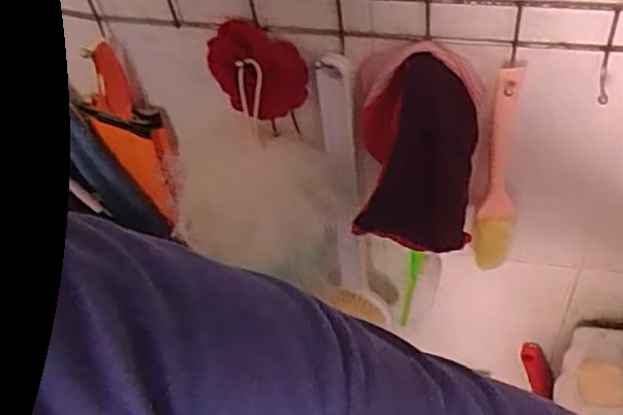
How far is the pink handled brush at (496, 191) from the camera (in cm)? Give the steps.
Edges: (512, 66), (487, 270)
Actual size across the view ≈ 16.3 cm
Size in the image = √((512 − 487)² + (270 − 66)²) = 206 px
Focal length ≈ 700 px
Depth = focal length × actual size ÷ size in the image = 700 × 16.3 ÷ 206 = 55.4 cm
